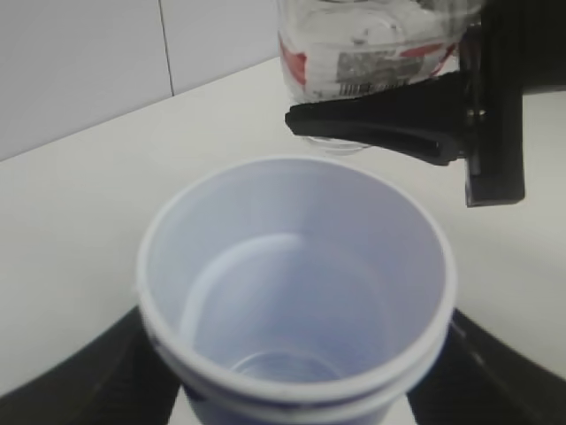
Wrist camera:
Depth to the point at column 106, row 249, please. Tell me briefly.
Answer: I'd say 33.3 cm.
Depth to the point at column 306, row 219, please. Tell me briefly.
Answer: I'd say 12.2 cm.
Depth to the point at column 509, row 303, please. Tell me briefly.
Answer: I'd say 31.4 cm.
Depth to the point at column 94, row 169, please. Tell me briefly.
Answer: I'd say 41.0 cm.
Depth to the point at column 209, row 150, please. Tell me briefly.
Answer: I'd say 44.4 cm.
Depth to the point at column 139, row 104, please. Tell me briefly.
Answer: I'd say 50.1 cm.
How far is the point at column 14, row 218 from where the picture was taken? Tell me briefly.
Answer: The depth is 35.6 cm.
